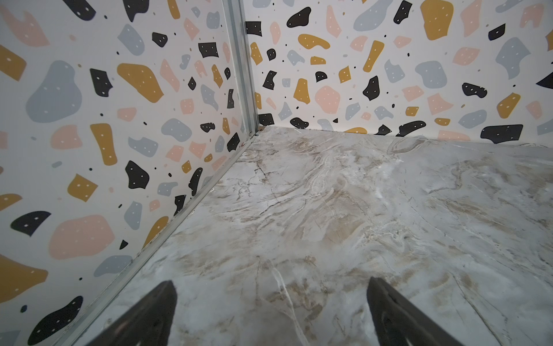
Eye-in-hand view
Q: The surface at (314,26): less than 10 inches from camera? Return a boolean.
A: False
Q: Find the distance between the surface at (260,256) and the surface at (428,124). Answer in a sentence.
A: My estimate is 17.2 inches.
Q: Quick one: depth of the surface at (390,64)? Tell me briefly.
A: 15.0 inches.
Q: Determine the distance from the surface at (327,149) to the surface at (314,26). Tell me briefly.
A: roughly 9.1 inches
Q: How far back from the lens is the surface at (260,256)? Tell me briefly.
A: Roughly 9.1 inches from the viewpoint.
